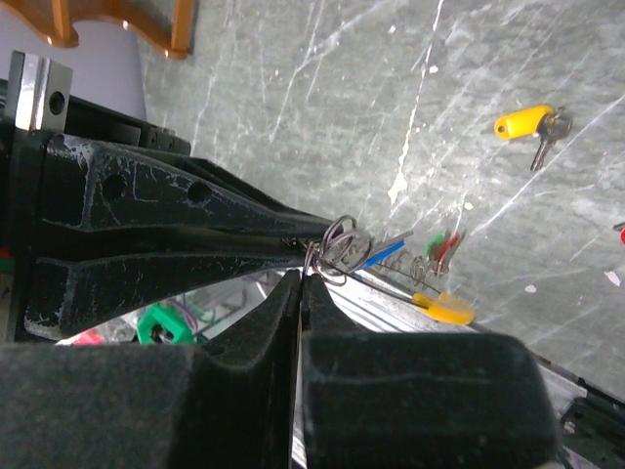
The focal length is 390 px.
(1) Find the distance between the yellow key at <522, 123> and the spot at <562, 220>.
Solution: About 4 in, straight-line.
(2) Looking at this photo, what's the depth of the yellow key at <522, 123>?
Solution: 13 in, roughly.
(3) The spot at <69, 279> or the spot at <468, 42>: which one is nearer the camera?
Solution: The spot at <69, 279>.
